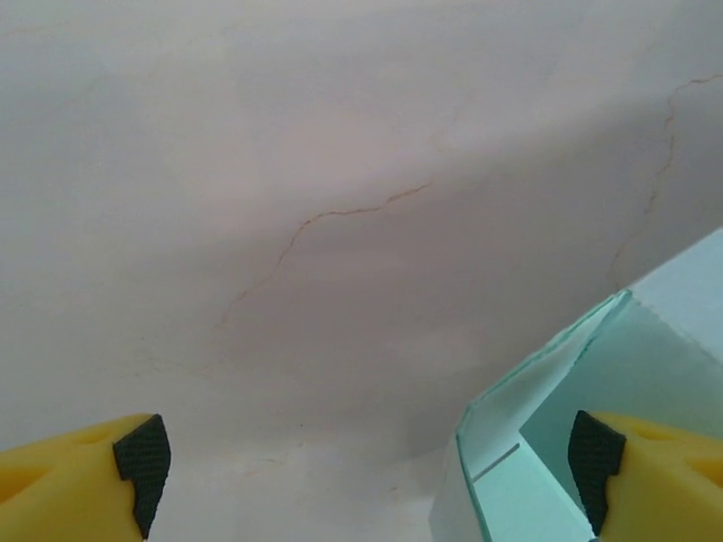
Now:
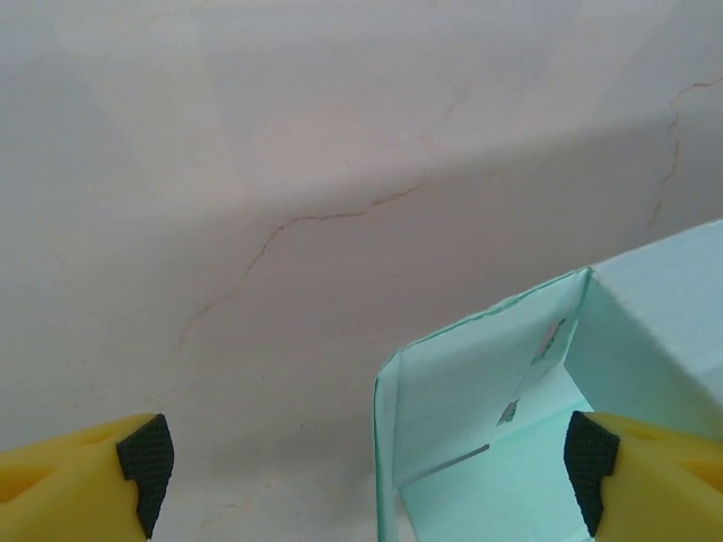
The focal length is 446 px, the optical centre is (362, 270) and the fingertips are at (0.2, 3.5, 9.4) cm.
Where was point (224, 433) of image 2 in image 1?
[261, 401]
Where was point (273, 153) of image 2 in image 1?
[298, 156]
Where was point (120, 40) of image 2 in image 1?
[161, 61]
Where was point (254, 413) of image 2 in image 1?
[287, 385]
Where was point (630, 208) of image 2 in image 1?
[628, 199]
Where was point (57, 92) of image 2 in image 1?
[110, 109]
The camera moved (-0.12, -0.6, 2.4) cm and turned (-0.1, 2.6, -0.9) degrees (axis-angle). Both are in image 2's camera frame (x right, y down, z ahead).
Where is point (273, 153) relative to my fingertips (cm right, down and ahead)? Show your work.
Same point in image 1: (298, 156)
Lens distortion: small
Corrected for the turn = (298, 156) rotated by (0.1, -2.6, 0.9) degrees = (279, 153)
Shift in x = 279 - 273 = 6 px, too small to triangulate
Depth ~ 21.3 cm
Right of the camera = (x - centre x) * depth / focal length = (273 - 362) * 21.3 / 446 = -4.3 cm
Down from the camera = (y - centre y) * depth / focal length = (153 - 270) * 21.3 / 446 = -5.6 cm
Offset = (right, down, depth) - fingertips = (-4.3, -5.6, 21.3) - (0.2, 3.5, 9.4) = (-4.5, -9.1, 11.9) cm
Is that point where the fingertips would close? no
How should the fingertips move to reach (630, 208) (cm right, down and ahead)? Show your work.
Same point in image 1: (628, 199)
Lens distortion: small
Corrected for the turn = (628, 199) rotated by (0.1, -2.6, 0.9) degrees = (602, 204)
Shift in x = 602 - 630 = -28 px
Pixels from centre = 602 - 362 = 240 px
Depth = (focal length * move right - pixels from centre * move ahead) / shift = (446 * (-0.12) - 240 * 2.4) / (-28) = (-53.52 - 576) / (-28) = -629.52 / (-28) = 22.5 cm
Right of the camera ~ 13.7 cm
Down from the camera ~ -3.2 cm
Offset = (right, down, depth) - fingertips = (13.7, -3.2, 22.5) - (0.2, 3.5, 9.4) = (13.5, -6.7, 13.1) cm
Is that point where the fingertips would close? no
